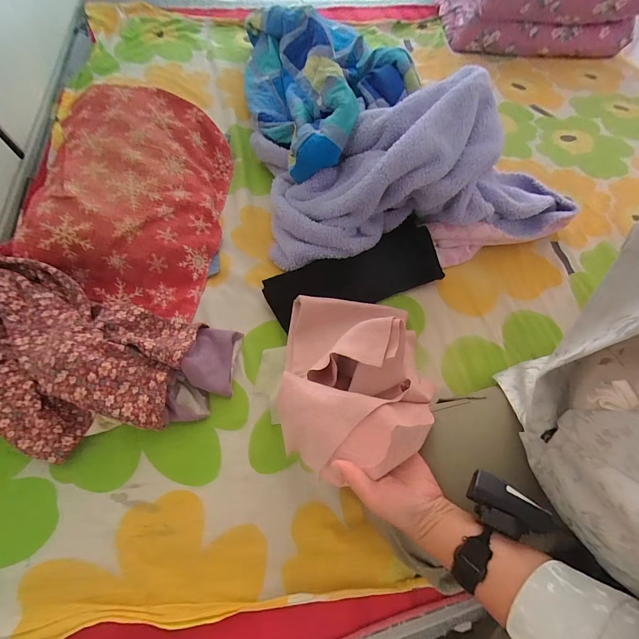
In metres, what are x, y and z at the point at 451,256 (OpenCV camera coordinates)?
(0.286, -0.137, 0.708)

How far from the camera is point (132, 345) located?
1.609 ft

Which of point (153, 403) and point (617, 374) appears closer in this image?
point (617, 374)

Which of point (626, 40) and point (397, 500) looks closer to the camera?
point (397, 500)

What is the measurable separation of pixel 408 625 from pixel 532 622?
0.242 m

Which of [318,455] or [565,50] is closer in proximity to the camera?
[318,455]

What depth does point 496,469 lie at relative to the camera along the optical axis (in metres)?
0.380

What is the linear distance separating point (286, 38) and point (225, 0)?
52.2cm

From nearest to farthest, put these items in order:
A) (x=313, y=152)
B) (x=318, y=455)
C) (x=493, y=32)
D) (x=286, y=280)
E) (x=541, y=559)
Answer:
(x=541, y=559) < (x=318, y=455) < (x=313, y=152) < (x=286, y=280) < (x=493, y=32)

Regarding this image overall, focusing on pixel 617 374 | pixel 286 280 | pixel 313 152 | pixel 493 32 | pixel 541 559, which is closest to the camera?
pixel 617 374

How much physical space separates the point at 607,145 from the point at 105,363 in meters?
1.386

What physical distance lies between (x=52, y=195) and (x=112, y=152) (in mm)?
143

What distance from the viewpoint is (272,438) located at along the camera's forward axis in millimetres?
511

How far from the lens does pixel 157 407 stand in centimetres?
47.0

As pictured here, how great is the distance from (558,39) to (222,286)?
1498mm

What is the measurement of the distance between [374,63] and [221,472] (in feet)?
2.854

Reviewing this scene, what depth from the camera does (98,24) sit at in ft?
3.603

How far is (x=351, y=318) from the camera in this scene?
0.571m

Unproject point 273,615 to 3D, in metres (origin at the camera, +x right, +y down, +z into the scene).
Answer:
(-0.058, 0.371, 0.409)

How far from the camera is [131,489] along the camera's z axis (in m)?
0.460

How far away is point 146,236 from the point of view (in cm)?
60.6

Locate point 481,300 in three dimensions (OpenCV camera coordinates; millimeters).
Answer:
(373, -44, 754)

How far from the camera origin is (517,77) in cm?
112.1
